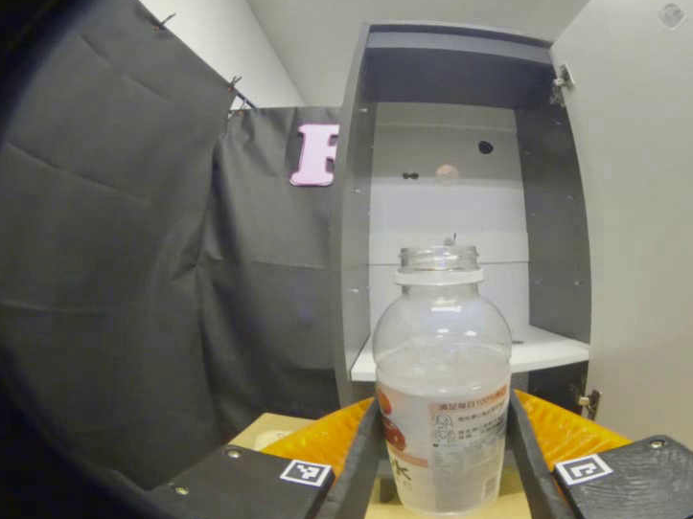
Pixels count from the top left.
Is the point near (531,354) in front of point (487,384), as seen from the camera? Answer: No.
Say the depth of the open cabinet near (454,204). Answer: Approximately 0.65 meters.
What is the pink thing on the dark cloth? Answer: It is a pink letter that looks like an F or an R, partly hidden by the cabinet.
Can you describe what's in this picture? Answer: A gripper holds a clear, open-topped plastic bottle in front of an open cabinet, with dark cloth hanging to the left.
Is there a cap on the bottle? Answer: No, the bottle has no cap on it.
